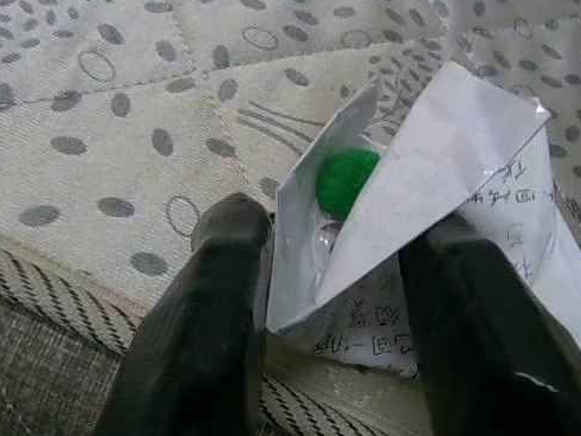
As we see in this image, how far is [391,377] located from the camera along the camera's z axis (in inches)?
3.90

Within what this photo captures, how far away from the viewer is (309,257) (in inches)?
4.41

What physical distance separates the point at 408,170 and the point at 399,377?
0.141 ft

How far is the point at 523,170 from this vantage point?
103 millimetres

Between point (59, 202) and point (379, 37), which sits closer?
point (59, 202)

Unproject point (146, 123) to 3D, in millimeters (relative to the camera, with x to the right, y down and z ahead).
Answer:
(-38, -25, 126)

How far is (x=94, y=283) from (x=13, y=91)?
0.185ft

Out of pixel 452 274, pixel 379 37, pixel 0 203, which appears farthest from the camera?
pixel 379 37

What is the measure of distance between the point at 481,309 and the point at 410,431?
0.046 meters

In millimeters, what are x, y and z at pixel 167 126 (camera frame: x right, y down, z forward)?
(-33, -24, 127)

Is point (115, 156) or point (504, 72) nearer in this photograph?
point (115, 156)

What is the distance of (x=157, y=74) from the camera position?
0.134 meters

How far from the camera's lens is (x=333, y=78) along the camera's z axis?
14.7 centimetres

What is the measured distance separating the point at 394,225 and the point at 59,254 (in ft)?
0.238

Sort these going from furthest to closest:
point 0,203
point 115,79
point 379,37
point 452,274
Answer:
point 379,37
point 115,79
point 0,203
point 452,274

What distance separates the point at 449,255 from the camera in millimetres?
73

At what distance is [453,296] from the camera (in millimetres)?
67

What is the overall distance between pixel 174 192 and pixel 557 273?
97 millimetres

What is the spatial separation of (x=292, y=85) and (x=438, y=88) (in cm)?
5.7

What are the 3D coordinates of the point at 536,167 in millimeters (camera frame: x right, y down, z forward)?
(54, -11, 105)

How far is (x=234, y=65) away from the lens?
5.55 inches

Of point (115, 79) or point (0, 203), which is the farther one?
point (115, 79)

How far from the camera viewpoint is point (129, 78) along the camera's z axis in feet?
0.430
